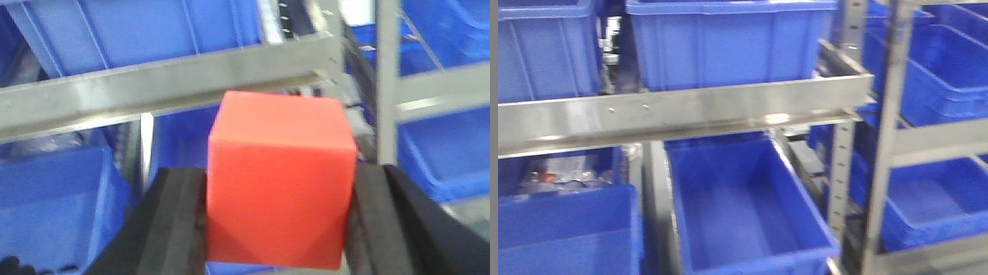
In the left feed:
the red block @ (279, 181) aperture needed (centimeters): 3.4
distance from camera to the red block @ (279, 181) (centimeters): 10.1
